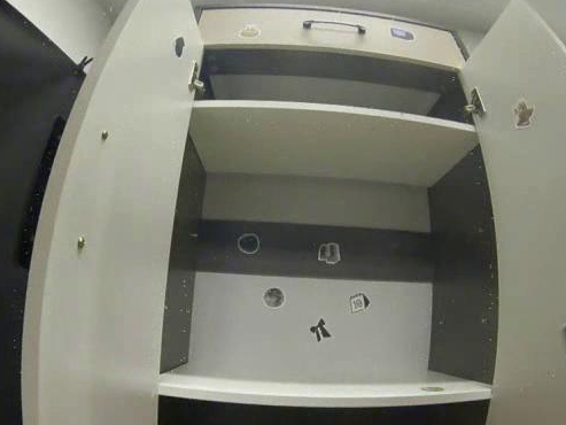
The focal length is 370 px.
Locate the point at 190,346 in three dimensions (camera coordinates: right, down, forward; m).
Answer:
(-0.187, 0.305, 0.680)

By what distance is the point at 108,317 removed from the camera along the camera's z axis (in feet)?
0.924

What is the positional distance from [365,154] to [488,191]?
25.8 centimetres

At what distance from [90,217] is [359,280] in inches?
23.98

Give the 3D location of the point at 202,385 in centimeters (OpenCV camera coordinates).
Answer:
(-10.4, 25.9, 42.9)

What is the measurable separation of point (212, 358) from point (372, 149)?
1.873ft

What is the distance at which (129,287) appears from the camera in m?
0.336

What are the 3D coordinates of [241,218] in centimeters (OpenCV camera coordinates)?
(-8.8, 1.5, 78.6)

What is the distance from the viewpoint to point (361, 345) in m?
0.705

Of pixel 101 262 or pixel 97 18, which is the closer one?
pixel 101 262

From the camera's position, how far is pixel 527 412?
0.312 m

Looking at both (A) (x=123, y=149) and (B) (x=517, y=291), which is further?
(B) (x=517, y=291)

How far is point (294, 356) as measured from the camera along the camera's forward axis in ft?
2.259

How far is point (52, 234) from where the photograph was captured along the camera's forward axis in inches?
7.91

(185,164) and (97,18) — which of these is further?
(97,18)

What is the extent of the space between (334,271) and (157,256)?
1.393 ft

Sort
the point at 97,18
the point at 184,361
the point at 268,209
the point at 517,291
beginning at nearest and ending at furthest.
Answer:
the point at 517,291, the point at 184,361, the point at 268,209, the point at 97,18

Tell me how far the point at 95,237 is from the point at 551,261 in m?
0.490

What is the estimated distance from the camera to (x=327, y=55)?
672 millimetres

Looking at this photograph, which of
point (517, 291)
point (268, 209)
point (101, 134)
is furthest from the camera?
point (268, 209)

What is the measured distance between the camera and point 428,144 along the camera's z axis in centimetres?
65.2

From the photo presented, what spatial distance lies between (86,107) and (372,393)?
0.488 metres

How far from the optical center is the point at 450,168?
2.375 feet
